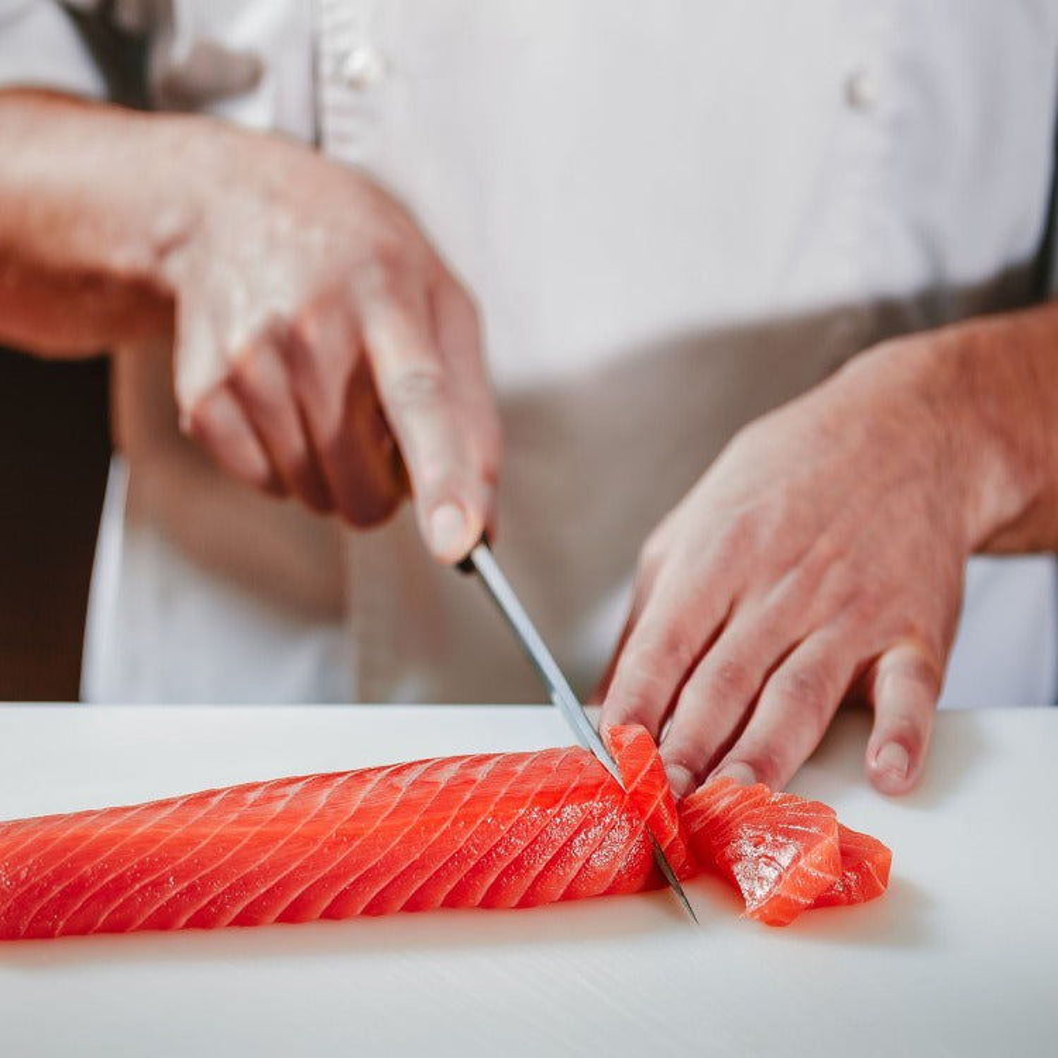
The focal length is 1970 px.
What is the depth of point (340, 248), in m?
0.804
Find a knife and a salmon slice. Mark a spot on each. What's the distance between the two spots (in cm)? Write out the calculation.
Knife: pixel (556, 682), depth ≈ 67.8 cm
Salmon slice: pixel (765, 845), depth ≈ 60.7 cm
Offset in the image plane ≈ 7.8 cm
Depth offset = 67.8 - 60.7 = 7.1 cm
Distance = √(offset in the image plane² + depth offset²) = √(7.8² + 7.1²) = 10.5 cm
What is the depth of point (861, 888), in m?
0.611
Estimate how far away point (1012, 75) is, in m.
0.895
